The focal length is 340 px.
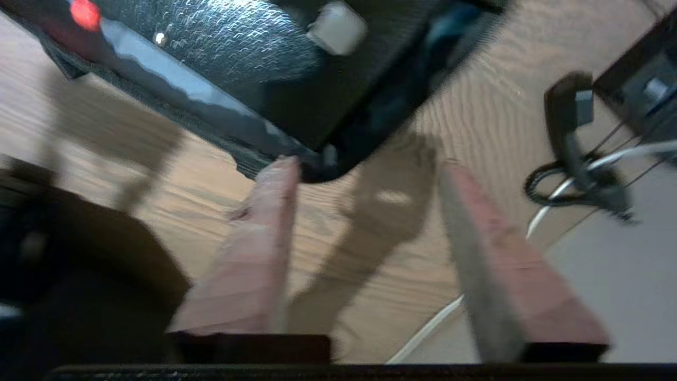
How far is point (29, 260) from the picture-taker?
1.210 ft

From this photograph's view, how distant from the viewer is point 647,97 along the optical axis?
40.5 centimetres

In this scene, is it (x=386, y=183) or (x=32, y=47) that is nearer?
(x=32, y=47)

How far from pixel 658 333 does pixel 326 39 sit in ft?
1.851

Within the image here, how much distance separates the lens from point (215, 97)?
24.5 centimetres

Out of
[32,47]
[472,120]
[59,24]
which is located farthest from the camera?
[472,120]

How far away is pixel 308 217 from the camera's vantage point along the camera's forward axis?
0.512 metres

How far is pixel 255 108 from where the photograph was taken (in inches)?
10.00

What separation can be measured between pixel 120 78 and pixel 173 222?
298 millimetres

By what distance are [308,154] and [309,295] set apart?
1.322ft

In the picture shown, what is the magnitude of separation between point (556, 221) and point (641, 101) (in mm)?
237

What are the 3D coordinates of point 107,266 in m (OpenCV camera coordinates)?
(-0.330, 0.106, 0.482)

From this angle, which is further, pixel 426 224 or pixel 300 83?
pixel 426 224

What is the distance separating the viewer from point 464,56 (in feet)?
0.742

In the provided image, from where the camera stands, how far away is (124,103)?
1.245ft

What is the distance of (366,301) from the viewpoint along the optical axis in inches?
25.41

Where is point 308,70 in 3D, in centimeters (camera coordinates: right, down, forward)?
(-2.2, -8.7, 24.2)

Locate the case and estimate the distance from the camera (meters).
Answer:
(238, 48), 0.228 meters
